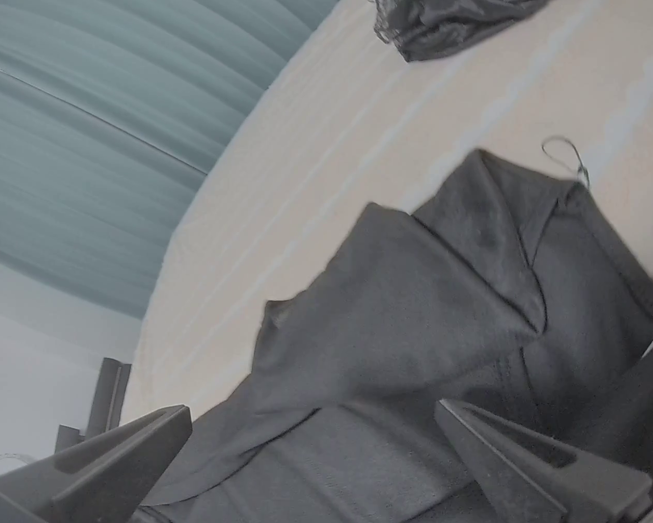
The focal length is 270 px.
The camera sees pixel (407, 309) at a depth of 13 centimetres.
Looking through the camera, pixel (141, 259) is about 171 centimetres away.
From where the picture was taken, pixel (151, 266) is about 177 centimetres away.
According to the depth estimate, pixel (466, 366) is 10 centimetres from the camera.
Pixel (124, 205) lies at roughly 142 centimetres from the camera.
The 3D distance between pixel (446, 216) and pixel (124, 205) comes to 188 centimetres.
